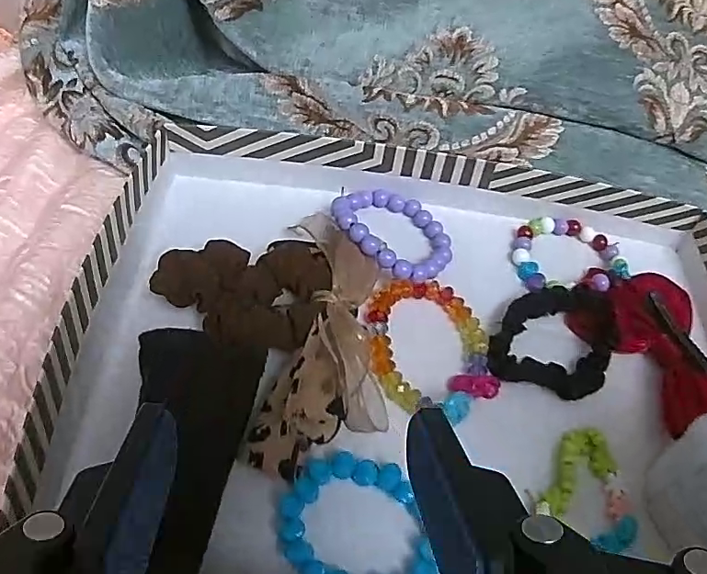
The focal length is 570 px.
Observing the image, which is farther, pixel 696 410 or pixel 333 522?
pixel 696 410

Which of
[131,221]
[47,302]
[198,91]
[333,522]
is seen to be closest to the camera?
[333,522]

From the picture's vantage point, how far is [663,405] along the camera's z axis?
0.799 ft

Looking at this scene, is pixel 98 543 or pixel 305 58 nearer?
pixel 98 543

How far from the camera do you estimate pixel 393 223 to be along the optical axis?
0.303m

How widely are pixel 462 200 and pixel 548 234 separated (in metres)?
0.055

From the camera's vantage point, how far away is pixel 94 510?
78 mm

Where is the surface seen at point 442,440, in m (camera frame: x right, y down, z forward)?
(0.017, 0.029, 0.105)

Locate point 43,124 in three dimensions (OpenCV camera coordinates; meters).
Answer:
(-0.206, -0.111, 0.329)

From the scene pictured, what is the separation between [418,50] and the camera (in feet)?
1.115

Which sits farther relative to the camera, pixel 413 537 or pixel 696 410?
pixel 696 410

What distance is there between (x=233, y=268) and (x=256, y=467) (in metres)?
0.088

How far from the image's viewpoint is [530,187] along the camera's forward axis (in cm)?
30.3

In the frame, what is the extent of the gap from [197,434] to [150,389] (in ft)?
0.081

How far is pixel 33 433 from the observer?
0.172 metres

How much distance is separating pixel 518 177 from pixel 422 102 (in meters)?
0.083

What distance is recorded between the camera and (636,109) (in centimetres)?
34.2

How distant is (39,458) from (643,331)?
27.8 cm

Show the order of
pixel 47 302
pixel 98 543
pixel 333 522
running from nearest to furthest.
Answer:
1. pixel 98 543
2. pixel 333 522
3. pixel 47 302

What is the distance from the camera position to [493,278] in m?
0.289

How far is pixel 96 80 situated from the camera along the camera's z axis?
0.322m

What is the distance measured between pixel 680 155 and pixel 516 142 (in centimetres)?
14.5

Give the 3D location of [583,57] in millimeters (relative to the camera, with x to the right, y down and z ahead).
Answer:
(154, -149, 329)
